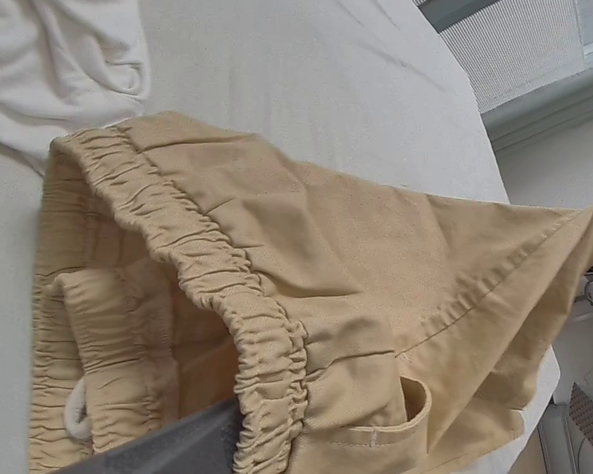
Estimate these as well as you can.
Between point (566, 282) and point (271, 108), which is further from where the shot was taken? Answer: point (271, 108)
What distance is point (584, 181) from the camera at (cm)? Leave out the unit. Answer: 141.1
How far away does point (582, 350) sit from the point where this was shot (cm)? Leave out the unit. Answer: 176.7
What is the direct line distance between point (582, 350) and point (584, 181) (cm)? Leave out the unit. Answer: 140.8
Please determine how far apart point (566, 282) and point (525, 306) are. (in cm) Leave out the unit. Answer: 6.4
